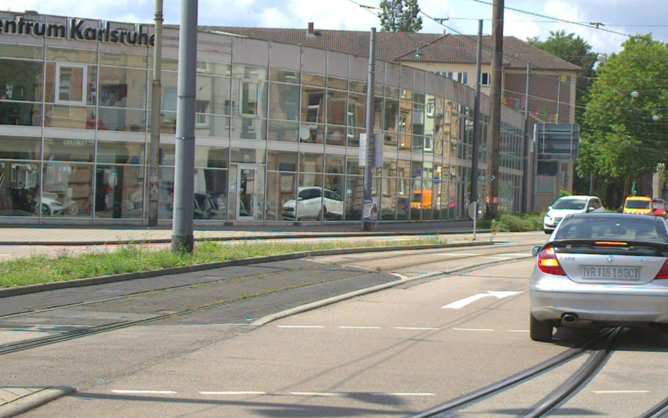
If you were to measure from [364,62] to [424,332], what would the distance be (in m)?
60.1

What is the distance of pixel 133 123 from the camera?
6813 centimetres

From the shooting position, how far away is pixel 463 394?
46.7 feet

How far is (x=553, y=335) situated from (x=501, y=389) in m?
5.05

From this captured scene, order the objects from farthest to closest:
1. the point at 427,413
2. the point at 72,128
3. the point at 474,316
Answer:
the point at 72,128
the point at 474,316
the point at 427,413

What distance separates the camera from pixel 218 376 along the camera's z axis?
14.7m

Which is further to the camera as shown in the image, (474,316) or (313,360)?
(474,316)

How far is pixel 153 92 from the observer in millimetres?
70763

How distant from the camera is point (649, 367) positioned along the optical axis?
1682 cm

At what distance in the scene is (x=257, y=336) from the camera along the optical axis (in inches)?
725

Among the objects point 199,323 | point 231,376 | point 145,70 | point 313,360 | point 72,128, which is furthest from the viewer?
point 145,70

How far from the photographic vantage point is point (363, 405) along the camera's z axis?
43.5 feet

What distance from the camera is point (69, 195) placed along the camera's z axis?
224ft

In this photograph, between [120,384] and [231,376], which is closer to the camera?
[120,384]

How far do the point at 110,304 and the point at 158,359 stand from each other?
254 inches

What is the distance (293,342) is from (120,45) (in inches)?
2012

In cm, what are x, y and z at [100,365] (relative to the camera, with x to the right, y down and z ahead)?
(-184, 122, 1506)

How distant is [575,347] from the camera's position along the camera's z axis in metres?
18.8

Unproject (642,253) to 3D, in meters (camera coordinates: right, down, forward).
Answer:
(3.09, 0.44, 19.07)

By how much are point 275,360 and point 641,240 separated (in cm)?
472

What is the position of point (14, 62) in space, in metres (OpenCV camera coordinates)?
(-12.00, -5.48, 71.79)

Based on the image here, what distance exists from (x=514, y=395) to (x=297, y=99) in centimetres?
6225

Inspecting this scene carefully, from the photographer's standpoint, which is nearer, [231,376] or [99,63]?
[231,376]
